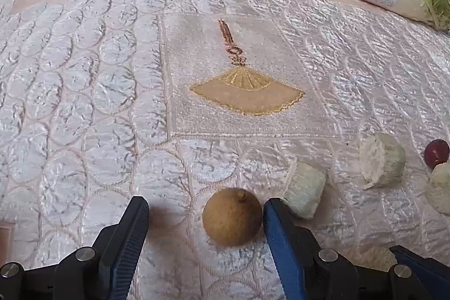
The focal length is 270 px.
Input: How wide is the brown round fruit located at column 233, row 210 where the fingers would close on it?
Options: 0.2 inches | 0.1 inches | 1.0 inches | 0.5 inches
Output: 1.0 inches
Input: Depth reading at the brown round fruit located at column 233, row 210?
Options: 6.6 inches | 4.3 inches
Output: 4.3 inches
